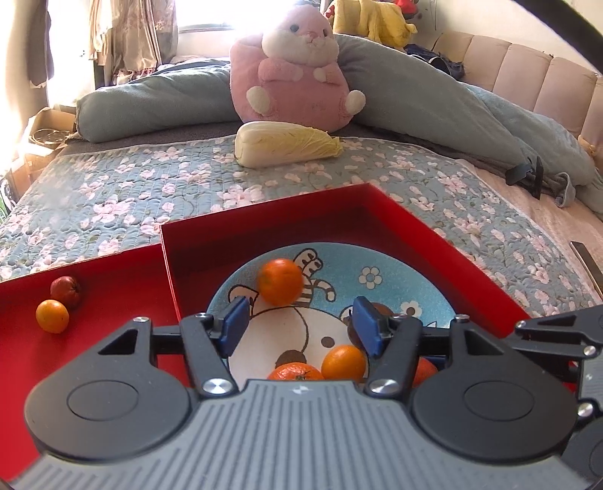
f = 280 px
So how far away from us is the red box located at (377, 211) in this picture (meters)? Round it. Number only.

0.32

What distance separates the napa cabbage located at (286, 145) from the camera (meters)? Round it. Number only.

0.47

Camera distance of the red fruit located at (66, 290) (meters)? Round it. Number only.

0.19

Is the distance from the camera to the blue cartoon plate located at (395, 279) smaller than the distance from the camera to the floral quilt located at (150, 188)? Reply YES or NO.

YES

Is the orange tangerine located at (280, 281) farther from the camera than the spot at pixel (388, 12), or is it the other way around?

spot at pixel (388, 12)

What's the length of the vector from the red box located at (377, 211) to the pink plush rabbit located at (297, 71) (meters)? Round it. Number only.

0.42

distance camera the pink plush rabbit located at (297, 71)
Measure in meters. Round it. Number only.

0.55

